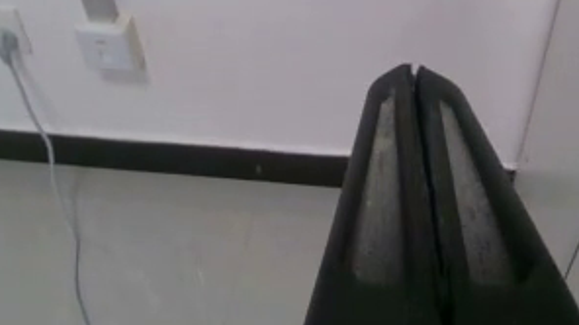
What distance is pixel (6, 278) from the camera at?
872 mm.
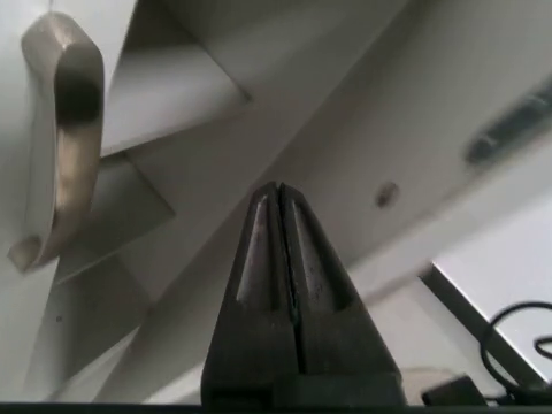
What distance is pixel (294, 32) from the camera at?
359 mm.
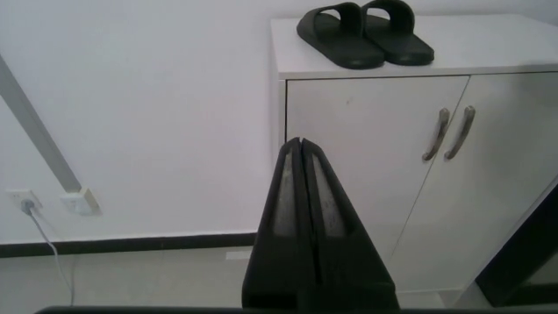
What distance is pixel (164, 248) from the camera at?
893 mm.
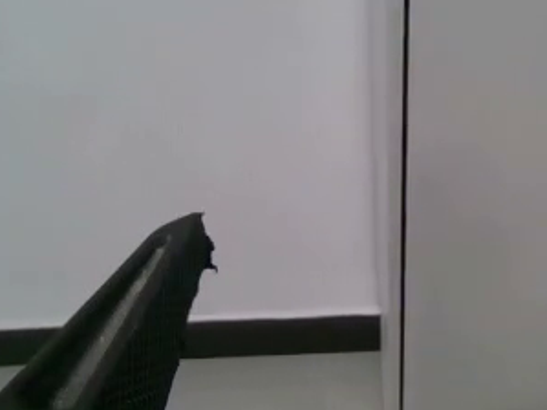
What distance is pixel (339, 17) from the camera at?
566 mm.
